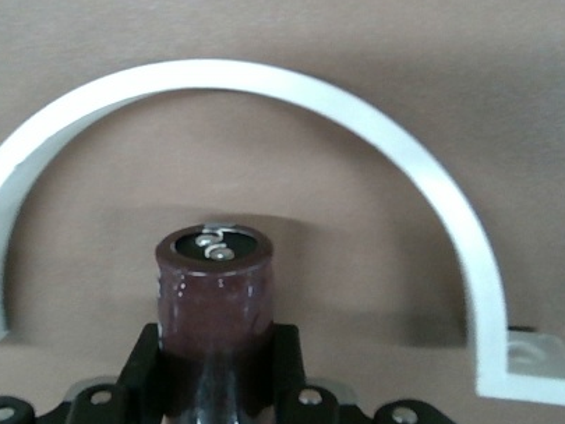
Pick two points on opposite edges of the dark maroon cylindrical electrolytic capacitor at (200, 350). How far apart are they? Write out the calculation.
Real span ≈ 2.8 cm
Edge pixels: (161, 350), (269, 350)
Span in pixels = 269 - 161 = 108 px
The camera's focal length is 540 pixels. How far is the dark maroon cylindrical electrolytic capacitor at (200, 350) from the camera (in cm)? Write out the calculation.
Distance = focal length · real span / span in pixels = 540 · 2.8 / 108 = 14.0 cm
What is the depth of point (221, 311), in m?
0.127
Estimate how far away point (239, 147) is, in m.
0.162
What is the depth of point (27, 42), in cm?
16.3
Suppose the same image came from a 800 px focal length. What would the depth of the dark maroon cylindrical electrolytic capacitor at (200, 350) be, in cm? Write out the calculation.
Distance = focal length · real span / span in pixels = 800 · 2.8 / 108 = 20.7 cm
